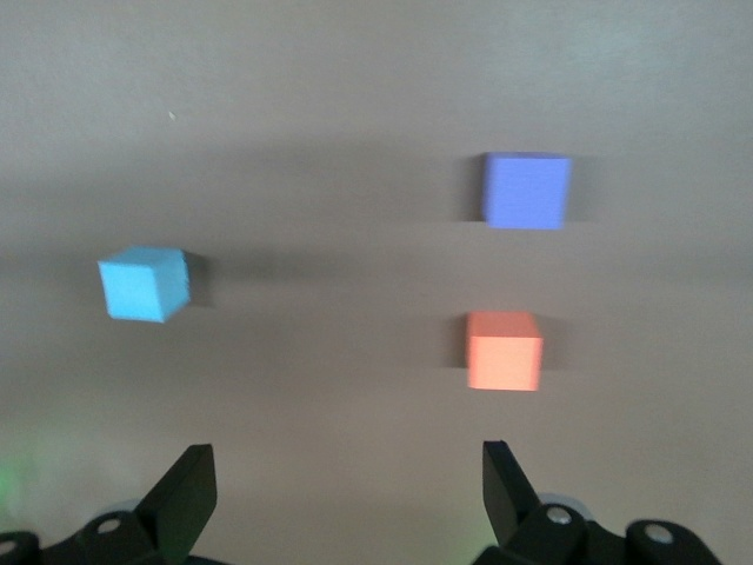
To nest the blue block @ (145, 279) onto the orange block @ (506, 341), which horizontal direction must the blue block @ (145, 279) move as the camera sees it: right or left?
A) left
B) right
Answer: B)
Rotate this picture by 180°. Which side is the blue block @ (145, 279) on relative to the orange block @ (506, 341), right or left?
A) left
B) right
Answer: B)
